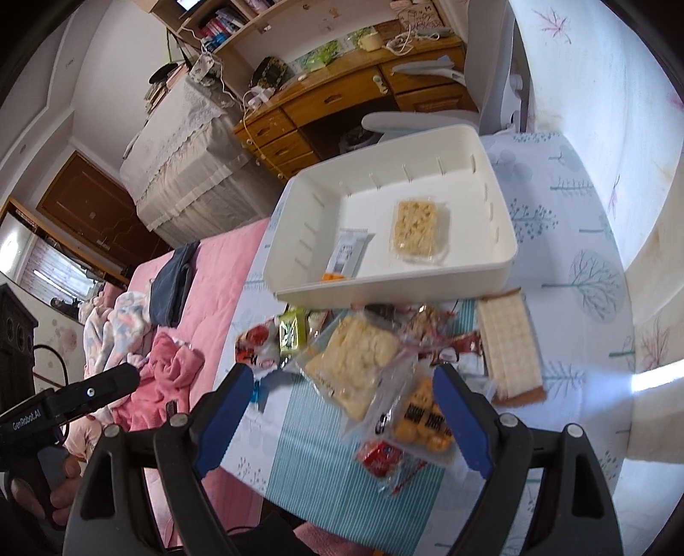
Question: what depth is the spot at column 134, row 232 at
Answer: 253.4 cm.

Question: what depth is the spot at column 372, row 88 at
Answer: 81.5 cm.

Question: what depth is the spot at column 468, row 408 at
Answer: 7.9 cm.

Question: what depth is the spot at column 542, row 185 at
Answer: 28.9 cm.

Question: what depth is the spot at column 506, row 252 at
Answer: 24.4 cm.

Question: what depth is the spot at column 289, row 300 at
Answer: 35.2 cm.

